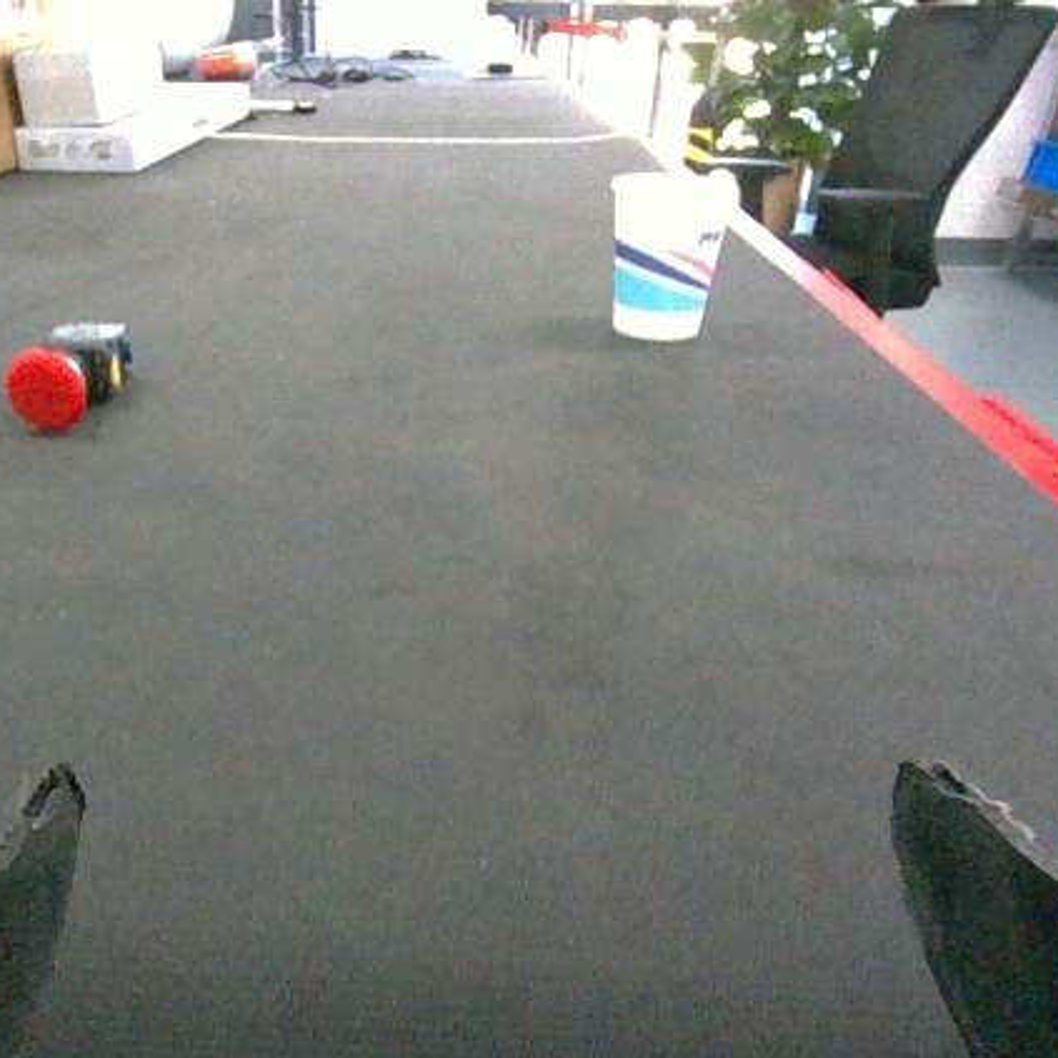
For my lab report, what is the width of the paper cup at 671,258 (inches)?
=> 2.5 in.
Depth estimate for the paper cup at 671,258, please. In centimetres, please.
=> 62.1 cm.
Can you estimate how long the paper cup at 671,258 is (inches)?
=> 4.0 in.
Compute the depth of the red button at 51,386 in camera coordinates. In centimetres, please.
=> 48.8 cm.
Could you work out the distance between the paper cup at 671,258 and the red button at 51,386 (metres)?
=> 0.379 m.
